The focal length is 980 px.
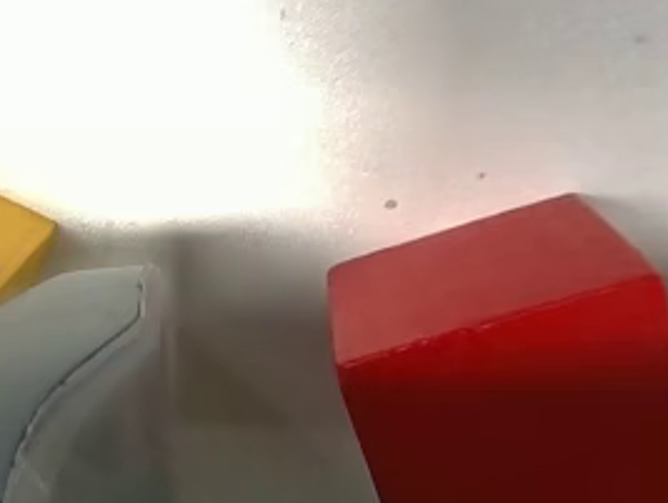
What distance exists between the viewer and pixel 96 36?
0.150m

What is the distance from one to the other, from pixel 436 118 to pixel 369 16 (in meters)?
0.018

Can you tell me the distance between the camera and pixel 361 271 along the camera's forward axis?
154 mm

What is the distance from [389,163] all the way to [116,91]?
4.4cm

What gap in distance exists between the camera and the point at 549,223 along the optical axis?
0.494ft

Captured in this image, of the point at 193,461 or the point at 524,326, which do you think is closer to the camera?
the point at 524,326

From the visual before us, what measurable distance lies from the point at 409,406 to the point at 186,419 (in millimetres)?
56

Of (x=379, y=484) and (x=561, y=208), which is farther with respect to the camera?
(x=561, y=208)

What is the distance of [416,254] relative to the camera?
154mm

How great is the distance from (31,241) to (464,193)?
6.7cm

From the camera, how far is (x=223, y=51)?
0.152 metres

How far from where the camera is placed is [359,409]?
127 millimetres

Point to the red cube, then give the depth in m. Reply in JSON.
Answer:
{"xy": [511, 446], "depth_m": 0.129}

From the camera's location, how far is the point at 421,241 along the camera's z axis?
158 millimetres

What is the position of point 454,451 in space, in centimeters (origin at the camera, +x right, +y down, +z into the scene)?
(1.5, 2.6, 12.9)

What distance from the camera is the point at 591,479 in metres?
0.131

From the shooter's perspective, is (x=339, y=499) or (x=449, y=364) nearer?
(x=449, y=364)

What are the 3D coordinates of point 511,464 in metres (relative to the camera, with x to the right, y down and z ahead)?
(0.023, 0.028, 0.130)
